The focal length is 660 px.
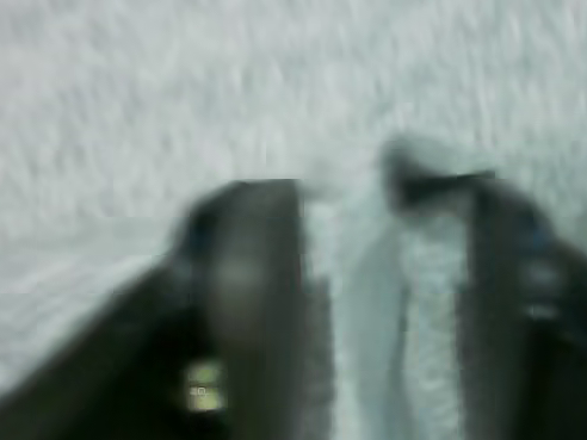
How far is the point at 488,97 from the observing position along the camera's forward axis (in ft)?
0.56

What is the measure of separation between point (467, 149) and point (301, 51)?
0.174 feet

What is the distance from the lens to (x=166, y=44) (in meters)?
0.19

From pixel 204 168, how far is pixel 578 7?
0.357ft

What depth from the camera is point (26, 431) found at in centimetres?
6.8

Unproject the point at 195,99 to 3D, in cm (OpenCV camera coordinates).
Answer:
(-2.5, -3.2, 18.7)

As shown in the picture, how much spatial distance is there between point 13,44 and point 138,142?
0.152ft

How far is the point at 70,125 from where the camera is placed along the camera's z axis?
191mm

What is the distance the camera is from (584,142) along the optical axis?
0.522ft

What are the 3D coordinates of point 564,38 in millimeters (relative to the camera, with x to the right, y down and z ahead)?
(72, -49, 168)

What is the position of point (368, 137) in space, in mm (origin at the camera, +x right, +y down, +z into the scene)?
(20, -22, 174)

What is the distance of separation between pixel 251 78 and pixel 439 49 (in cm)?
5.1

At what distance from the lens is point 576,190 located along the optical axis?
15.6 centimetres

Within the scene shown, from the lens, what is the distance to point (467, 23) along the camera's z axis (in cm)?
17.6

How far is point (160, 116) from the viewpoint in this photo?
18.7 cm

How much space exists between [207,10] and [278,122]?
1.64 inches

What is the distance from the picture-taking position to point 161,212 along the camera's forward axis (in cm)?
17.9

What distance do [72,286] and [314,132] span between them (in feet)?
0.24
